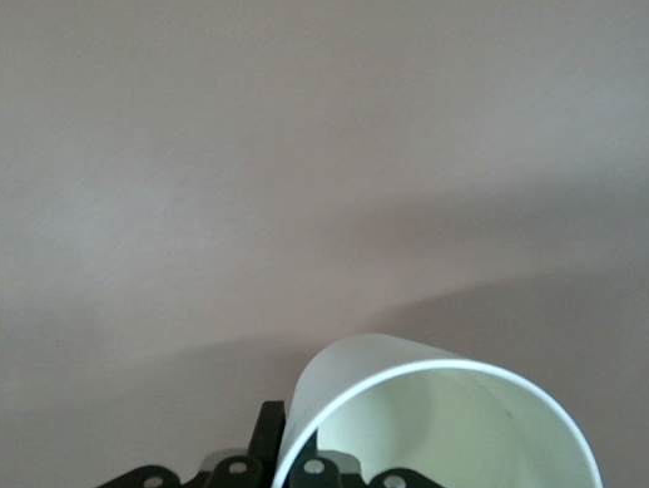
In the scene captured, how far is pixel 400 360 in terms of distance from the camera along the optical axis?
0.470ft

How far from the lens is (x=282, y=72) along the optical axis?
9.97 inches

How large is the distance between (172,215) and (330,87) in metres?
0.106

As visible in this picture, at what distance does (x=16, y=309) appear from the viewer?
25.5 cm

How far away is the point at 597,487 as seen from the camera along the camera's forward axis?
0.132 meters

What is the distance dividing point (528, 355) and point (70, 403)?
25.0cm

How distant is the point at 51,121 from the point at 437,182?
0.669 ft

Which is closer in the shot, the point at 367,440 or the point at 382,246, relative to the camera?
the point at 367,440

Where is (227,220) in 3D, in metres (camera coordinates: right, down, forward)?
(-0.051, -0.012, 0.256)

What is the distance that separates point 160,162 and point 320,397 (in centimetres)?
16.7

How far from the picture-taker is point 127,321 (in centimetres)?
25.7

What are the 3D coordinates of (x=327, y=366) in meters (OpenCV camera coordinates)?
(0.001, 0.045, 0.178)

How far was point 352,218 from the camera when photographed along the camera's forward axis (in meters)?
0.257

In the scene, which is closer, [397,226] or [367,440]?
[367,440]

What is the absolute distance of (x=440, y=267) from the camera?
0.848 feet

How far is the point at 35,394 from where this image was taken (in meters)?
0.257

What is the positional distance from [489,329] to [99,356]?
0.690 ft

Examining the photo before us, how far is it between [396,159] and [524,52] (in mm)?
86

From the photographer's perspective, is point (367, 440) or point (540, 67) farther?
point (540, 67)

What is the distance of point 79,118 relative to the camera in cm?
25.2

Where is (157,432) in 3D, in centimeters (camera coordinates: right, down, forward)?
(-9.1, 10.3, 25.9)
